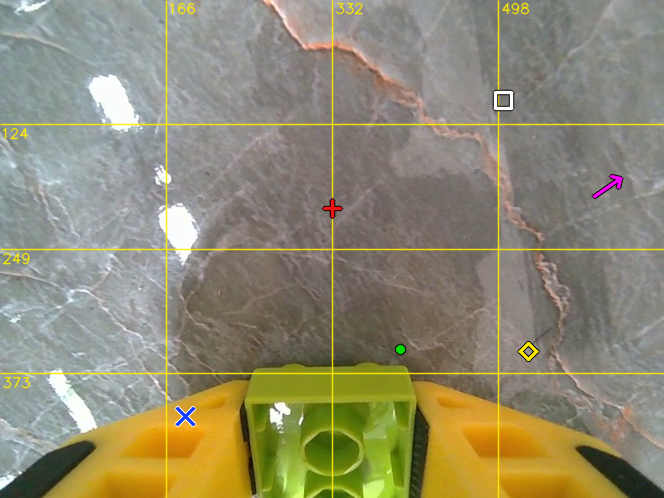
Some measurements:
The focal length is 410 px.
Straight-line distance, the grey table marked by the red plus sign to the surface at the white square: 3 centimeters.
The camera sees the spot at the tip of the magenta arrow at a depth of 7 centimeters.
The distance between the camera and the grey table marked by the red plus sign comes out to 8 centimeters.
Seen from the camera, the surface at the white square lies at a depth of 7 centimeters.
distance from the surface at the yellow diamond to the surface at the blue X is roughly 7 centimeters
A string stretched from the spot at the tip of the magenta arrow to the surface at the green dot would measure 5 centimeters.
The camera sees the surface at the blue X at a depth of 7 centimeters.
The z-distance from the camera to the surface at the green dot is 9 centimeters.
